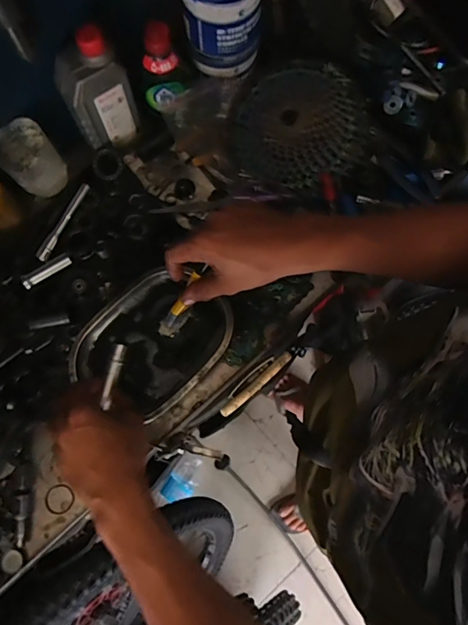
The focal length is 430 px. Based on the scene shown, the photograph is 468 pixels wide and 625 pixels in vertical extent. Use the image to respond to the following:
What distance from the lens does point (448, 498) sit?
26.0 cm

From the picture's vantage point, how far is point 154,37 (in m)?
0.523

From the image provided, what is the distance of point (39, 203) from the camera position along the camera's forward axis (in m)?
0.639

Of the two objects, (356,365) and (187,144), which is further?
(187,144)

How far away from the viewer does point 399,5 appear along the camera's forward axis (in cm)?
61.8

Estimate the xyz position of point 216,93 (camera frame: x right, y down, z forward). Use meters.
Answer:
(-0.025, -0.320, 0.632)

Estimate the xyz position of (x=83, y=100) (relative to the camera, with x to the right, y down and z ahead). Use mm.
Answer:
(-184, -258, 528)

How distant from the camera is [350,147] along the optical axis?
59.7 centimetres

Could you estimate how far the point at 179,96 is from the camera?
0.604m

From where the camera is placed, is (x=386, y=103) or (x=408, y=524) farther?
(x=386, y=103)

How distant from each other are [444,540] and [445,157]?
0.509 meters

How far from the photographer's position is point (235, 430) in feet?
4.485

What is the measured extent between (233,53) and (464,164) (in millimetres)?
345

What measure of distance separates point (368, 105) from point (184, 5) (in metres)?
0.268

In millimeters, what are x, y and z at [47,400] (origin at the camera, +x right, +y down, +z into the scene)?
(-240, 113, 558)

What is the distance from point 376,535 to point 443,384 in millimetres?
128

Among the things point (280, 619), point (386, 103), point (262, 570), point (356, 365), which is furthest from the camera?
point (262, 570)

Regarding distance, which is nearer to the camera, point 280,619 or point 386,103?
point 386,103

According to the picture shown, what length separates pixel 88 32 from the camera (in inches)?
19.03

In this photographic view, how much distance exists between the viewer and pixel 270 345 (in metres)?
0.558

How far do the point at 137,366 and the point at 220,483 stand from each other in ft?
2.831

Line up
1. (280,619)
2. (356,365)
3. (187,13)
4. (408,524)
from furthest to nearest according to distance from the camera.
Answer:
(280,619), (187,13), (356,365), (408,524)

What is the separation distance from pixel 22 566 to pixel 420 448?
49.7 cm
